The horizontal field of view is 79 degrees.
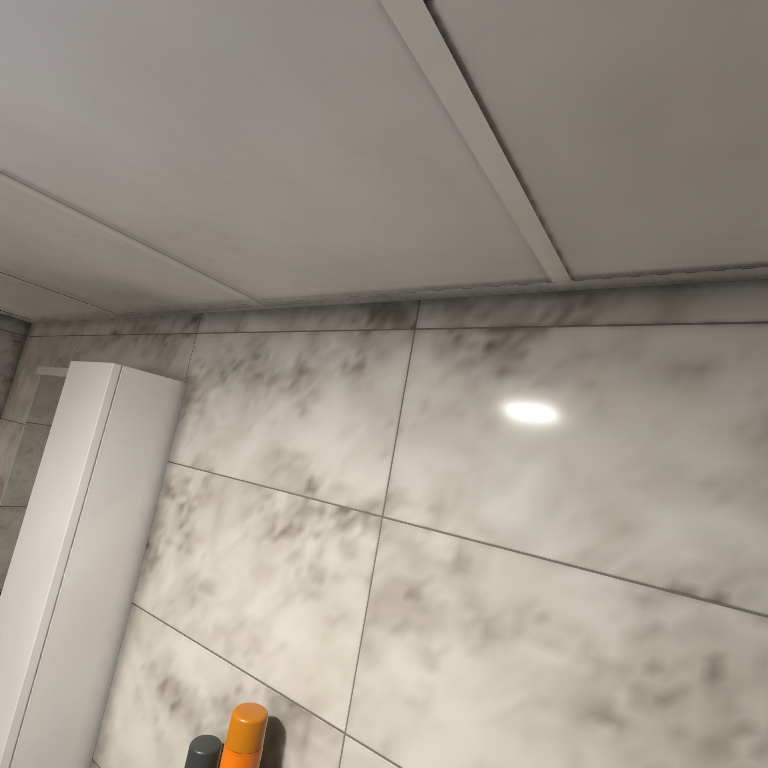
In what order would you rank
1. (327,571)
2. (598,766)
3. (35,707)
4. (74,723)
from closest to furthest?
1. (598,766)
2. (327,571)
3. (35,707)
4. (74,723)

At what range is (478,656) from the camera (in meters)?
0.59

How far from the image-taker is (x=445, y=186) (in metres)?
0.46

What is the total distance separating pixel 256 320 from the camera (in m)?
0.99

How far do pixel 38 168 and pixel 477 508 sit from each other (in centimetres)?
70.1

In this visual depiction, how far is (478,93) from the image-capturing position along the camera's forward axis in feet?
1.13

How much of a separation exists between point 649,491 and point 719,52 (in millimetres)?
417

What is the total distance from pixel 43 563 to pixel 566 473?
3.149ft

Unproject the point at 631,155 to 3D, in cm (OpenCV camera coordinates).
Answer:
(20.0, -18.5, 37.9)

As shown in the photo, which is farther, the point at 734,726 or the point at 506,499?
the point at 506,499

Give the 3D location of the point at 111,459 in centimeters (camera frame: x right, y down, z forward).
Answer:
(-54.7, 15.1, 93.9)

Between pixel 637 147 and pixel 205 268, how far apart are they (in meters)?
0.68

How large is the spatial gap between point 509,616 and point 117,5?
2.279 feet

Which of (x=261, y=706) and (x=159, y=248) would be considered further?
(x=159, y=248)

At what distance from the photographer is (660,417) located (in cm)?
54.0

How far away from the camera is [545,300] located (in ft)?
2.13

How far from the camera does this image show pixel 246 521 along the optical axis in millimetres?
863

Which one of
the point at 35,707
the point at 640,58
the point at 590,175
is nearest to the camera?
the point at 640,58

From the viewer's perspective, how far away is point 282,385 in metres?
0.90

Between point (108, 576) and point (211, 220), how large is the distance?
759 mm

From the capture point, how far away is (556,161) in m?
0.40

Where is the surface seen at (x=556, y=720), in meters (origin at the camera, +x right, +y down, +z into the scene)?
(0.194, 0.378, 0.525)
